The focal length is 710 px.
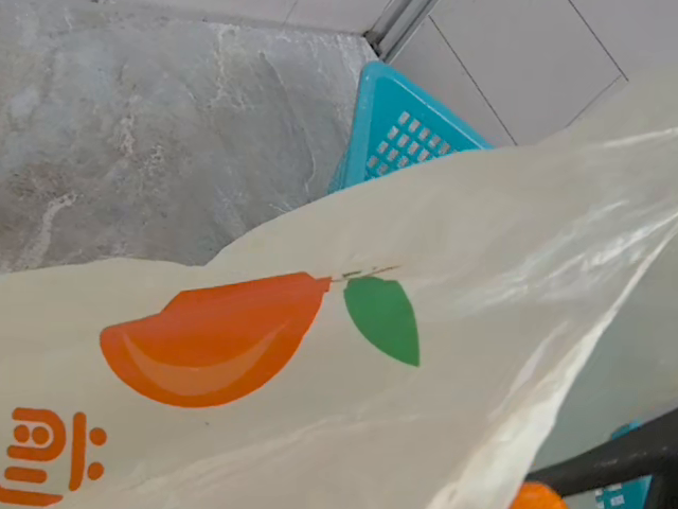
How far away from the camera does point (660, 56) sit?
0.712 meters

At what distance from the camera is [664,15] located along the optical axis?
2.314 ft

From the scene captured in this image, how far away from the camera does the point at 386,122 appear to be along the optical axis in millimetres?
578

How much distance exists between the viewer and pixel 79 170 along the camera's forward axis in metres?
0.462

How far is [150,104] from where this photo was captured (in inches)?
21.30

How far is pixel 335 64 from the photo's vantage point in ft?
2.473

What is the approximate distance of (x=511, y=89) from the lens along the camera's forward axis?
2.634 feet

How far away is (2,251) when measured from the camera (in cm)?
39.2
